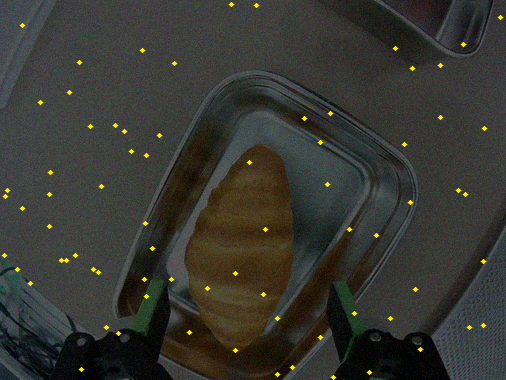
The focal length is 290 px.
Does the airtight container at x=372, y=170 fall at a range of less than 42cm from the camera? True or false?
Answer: True
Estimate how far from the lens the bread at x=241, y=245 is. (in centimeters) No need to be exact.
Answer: Around 16cm
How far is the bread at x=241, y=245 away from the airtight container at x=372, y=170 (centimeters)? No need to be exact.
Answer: Around 10cm
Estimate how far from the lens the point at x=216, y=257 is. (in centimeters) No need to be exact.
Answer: Around 16cm
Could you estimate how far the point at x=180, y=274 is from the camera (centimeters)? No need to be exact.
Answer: Around 21cm
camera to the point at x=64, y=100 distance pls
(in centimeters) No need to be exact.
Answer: Around 19cm
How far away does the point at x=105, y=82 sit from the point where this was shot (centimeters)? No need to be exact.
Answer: Around 19cm
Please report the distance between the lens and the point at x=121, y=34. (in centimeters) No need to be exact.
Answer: Around 18cm
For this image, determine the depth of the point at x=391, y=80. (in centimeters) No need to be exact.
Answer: Around 17cm
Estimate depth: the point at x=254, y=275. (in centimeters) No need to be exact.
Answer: Around 16cm
